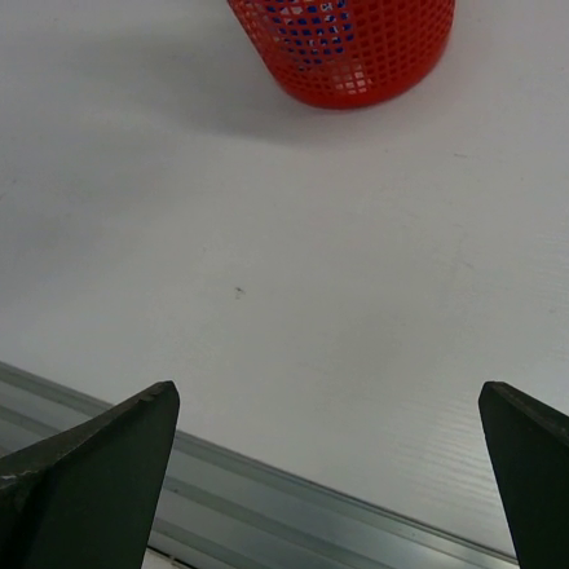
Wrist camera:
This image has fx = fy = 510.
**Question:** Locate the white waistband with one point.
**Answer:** I can't see the white waistband here.

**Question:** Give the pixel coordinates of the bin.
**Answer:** x=347, y=52

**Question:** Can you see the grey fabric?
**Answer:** no

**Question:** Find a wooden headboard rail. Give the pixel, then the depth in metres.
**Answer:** I can't see the wooden headboard rail here.

